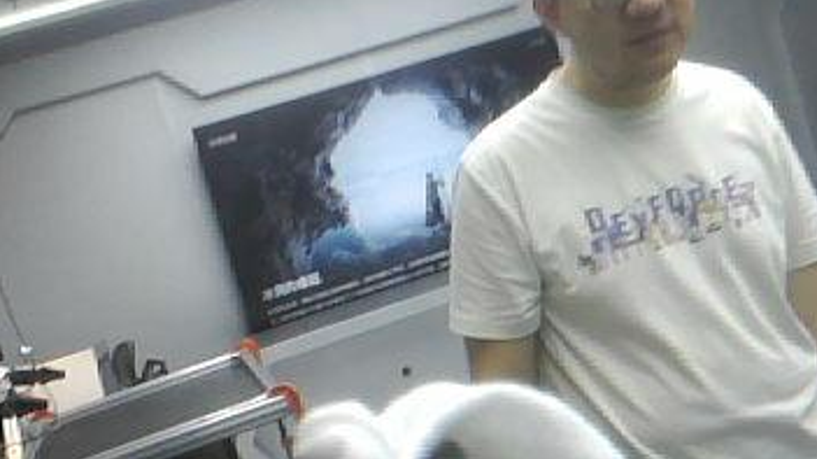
### How long is the sleeve at pixel (494, 273)?
Lengthwise, the sleeve at pixel (494, 273) comes in at around 15 centimeters.

### how far between the sleeve at pixel (494, 273) and the T-shirt at pixel (634, 238)
Going straight from the sleeve at pixel (494, 273) to the T-shirt at pixel (634, 238) covers 14 centimeters.

### the depth at the sleeve at pixel (494, 273)?
By my estimate, the sleeve at pixel (494, 273) is 113 centimeters from the camera.

### What's the camera's distance to the T-shirt at pixel (634, 238)?
In this image, the depth of the T-shirt at pixel (634, 238) is roughly 110 centimeters.

